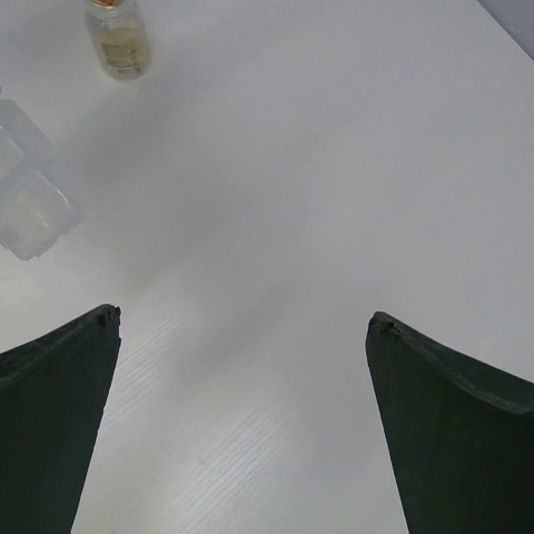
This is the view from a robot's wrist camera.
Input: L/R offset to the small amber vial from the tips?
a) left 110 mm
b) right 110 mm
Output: a)
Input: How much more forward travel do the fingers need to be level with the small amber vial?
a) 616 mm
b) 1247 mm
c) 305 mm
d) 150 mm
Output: c)
